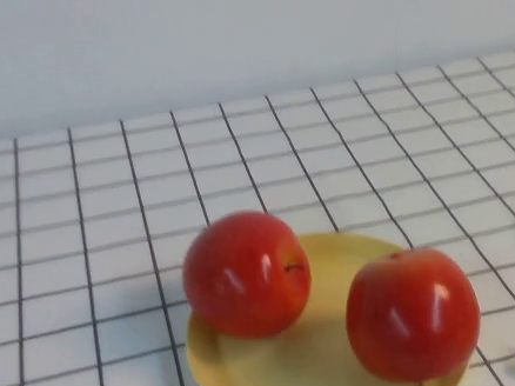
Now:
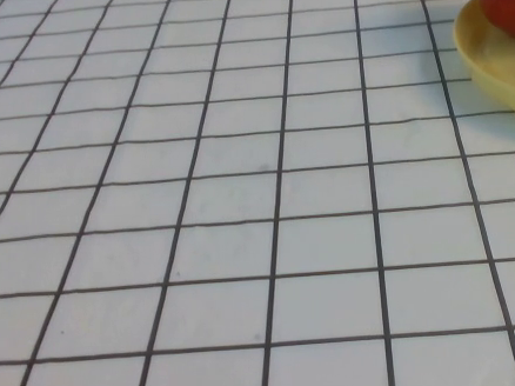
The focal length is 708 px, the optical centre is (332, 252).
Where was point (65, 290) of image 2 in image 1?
out of view
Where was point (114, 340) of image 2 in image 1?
out of view
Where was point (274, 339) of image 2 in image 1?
out of view
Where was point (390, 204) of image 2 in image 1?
out of view
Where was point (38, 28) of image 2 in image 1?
out of view
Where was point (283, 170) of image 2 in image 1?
out of view
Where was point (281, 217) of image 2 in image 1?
out of view
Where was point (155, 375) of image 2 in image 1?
out of view
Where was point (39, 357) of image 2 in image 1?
out of view
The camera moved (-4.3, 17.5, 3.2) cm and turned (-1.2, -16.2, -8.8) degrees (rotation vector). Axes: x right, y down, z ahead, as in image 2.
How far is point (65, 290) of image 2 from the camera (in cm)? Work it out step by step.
In image 1: out of view, so can't triangulate
Depth: about 32.6 cm
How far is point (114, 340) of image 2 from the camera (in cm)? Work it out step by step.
In image 1: out of view, so can't triangulate
Depth: about 29.9 cm
